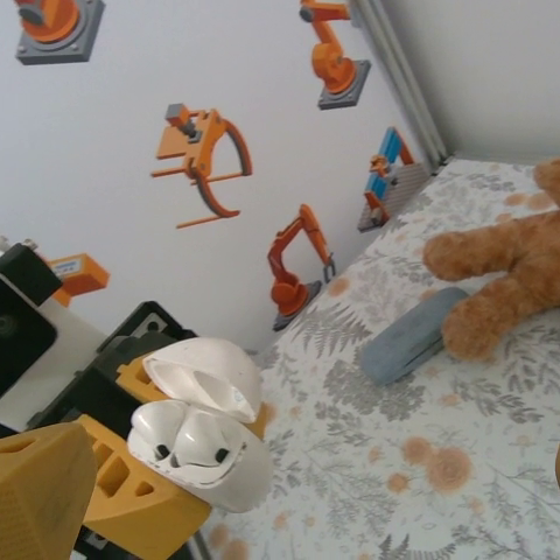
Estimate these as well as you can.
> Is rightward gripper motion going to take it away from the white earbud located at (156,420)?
Yes.
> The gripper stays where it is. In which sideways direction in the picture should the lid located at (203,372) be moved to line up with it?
Right.
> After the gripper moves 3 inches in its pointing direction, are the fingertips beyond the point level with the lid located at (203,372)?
Yes.
